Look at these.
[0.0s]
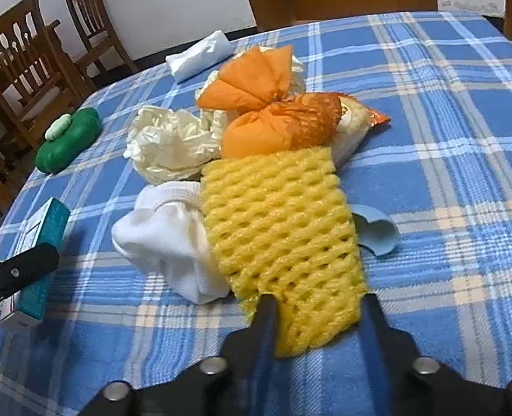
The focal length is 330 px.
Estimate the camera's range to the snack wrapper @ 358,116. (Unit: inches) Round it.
7 inches
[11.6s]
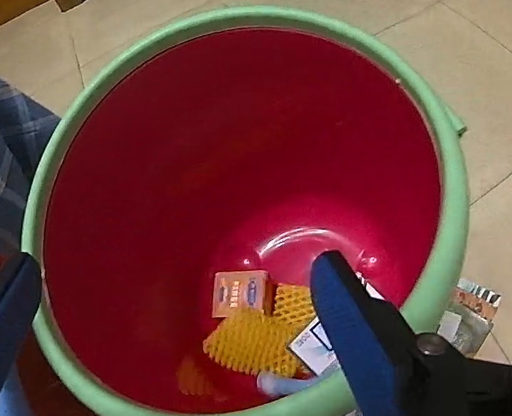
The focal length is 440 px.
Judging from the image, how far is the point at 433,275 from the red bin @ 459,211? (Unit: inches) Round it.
1 inch
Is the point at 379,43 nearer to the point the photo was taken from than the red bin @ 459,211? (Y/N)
N
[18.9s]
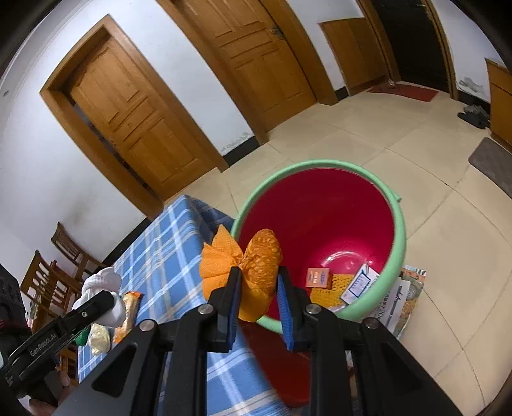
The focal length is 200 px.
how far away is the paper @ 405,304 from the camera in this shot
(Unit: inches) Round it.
11 inches
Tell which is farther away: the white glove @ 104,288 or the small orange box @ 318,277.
The small orange box
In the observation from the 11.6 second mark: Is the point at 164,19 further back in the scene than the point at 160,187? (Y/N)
Y
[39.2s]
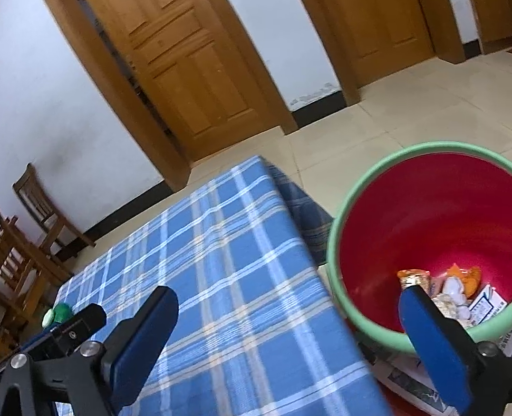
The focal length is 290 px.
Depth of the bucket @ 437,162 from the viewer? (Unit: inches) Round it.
12 inches
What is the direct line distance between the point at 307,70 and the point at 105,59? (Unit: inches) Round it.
53 inches
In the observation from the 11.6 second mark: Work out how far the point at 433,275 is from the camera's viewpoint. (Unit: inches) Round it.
6 inches
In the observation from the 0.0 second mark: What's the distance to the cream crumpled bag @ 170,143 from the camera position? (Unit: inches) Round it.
7 inches
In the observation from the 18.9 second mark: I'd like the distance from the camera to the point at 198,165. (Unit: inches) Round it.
75 inches
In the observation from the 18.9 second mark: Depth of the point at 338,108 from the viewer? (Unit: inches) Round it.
61 inches
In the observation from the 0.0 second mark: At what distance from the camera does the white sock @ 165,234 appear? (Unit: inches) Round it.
5 inches
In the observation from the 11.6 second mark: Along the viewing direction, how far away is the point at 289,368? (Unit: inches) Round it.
14 inches
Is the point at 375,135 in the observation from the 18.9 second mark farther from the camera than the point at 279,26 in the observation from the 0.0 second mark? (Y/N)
N
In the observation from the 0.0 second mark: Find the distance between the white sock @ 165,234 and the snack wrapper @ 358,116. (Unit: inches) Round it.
5 inches
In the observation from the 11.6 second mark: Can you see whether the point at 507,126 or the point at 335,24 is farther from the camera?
The point at 507,126
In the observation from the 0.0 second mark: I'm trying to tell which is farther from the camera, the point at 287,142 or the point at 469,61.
The point at 469,61
